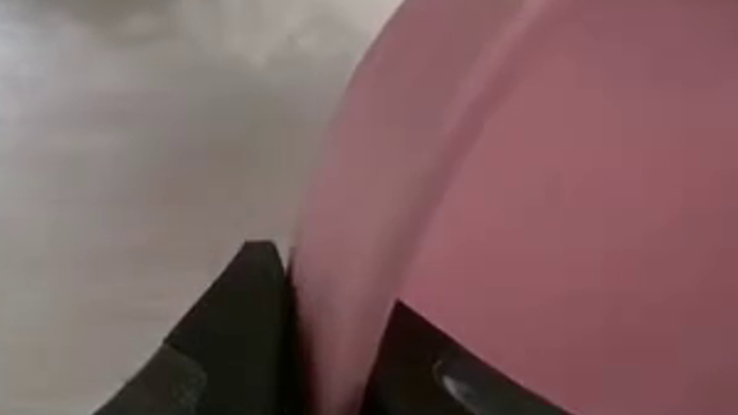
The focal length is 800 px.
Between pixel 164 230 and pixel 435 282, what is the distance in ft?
0.255

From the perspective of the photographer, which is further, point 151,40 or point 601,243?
point 151,40

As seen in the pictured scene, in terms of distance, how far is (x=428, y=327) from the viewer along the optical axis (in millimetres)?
83

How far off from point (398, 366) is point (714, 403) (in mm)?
100

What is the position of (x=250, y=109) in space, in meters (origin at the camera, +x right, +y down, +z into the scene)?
(-0.028, -0.023, 0.188)

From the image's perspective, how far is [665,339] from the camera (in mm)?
148

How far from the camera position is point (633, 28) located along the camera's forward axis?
0.399 feet

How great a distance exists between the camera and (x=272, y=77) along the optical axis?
0.629 ft

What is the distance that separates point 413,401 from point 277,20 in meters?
0.140

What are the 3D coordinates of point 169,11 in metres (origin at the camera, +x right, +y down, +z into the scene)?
(-0.045, -0.044, 0.172)

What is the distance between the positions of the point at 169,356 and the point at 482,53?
0.038m

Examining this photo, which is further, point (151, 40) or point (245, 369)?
point (151, 40)

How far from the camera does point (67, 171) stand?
0.521ft

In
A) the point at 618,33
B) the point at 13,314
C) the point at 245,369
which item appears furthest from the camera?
the point at 13,314

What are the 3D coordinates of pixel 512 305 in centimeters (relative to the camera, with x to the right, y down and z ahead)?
(2.1, 1.5, 12.9)

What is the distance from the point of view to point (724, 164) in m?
0.142

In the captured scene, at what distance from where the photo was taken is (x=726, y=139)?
0.140m

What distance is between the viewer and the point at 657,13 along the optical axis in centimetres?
12.3

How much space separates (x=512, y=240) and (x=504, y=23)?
0.060 meters

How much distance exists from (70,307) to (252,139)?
0.190ft

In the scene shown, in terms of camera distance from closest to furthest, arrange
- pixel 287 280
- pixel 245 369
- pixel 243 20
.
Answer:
pixel 245 369, pixel 287 280, pixel 243 20

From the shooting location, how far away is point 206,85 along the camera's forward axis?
7.08 inches

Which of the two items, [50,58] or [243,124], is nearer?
[50,58]
